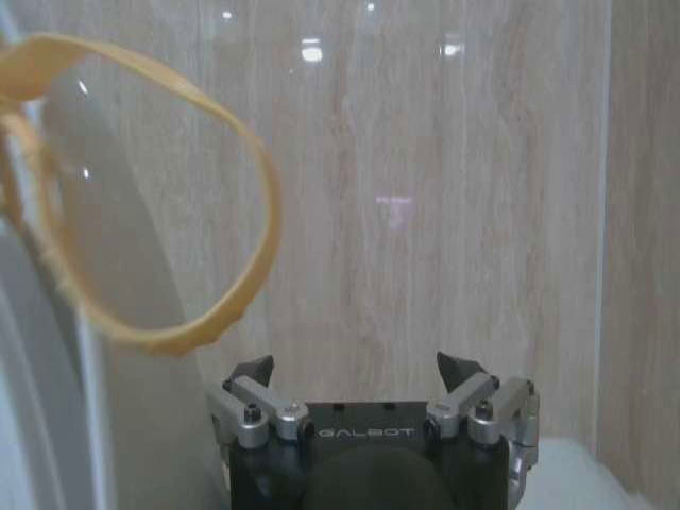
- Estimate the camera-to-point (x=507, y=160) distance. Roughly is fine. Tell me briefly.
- I'd estimate 19 in.
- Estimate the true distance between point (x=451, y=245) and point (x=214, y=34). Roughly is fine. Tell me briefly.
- About 16 in apart.
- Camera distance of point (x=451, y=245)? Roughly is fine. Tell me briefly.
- Roughly 19 in from the viewpoint.
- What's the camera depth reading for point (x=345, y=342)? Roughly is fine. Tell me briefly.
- Roughly 20 in from the viewpoint.
